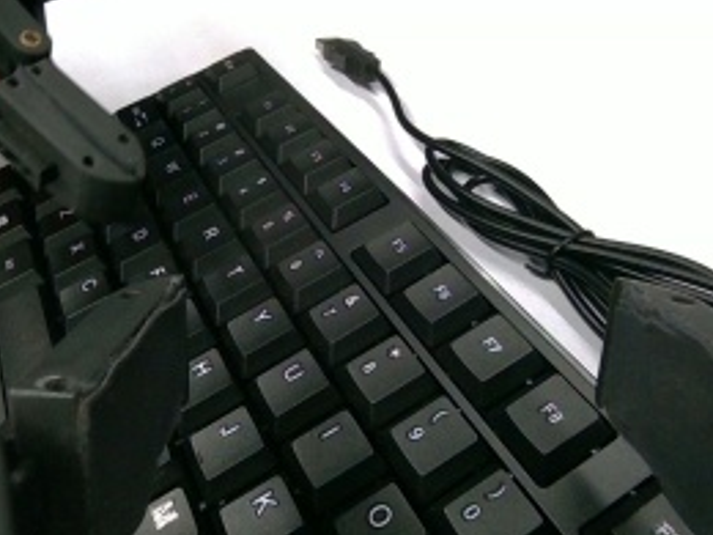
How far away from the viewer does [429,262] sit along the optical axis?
154mm

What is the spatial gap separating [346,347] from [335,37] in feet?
0.57

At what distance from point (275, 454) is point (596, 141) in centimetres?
14.8

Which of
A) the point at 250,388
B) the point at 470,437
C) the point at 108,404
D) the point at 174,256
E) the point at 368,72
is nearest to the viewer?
the point at 108,404

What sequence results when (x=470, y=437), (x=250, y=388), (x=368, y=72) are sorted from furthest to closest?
(x=368, y=72) > (x=250, y=388) > (x=470, y=437)

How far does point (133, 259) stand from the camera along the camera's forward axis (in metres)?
0.17

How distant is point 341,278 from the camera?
15.6cm

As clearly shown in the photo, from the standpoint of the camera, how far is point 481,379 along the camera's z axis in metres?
0.13

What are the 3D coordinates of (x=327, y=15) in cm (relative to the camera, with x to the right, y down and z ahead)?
(-1.4, -12.4, 29.3)

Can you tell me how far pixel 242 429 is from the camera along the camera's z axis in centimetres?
13.1

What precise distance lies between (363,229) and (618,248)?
67 millimetres

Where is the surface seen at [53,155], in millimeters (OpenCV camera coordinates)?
(-77, -28, 148)

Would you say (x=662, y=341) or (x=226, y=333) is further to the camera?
(x=226, y=333)

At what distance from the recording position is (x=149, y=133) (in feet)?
0.71

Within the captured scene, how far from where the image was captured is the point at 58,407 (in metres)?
0.06

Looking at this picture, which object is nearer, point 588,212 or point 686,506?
point 686,506

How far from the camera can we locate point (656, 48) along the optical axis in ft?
0.76

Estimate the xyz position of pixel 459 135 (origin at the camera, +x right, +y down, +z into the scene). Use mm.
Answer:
(37, -48, 217)

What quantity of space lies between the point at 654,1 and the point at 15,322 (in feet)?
0.89

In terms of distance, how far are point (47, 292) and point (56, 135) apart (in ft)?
0.17

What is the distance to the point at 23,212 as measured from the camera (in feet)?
0.66

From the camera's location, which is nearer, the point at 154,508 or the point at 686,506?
the point at 686,506

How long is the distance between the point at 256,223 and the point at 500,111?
0.11 m
